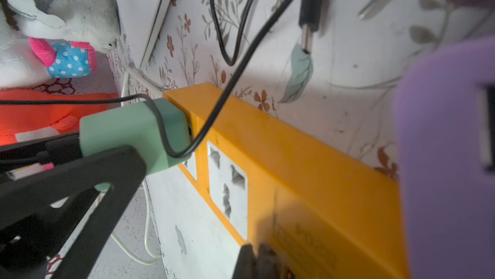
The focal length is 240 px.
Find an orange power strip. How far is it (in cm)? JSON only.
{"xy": [323, 205], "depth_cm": 7.0}
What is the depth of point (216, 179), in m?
0.119
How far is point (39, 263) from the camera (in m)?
0.128
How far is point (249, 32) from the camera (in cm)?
12.3
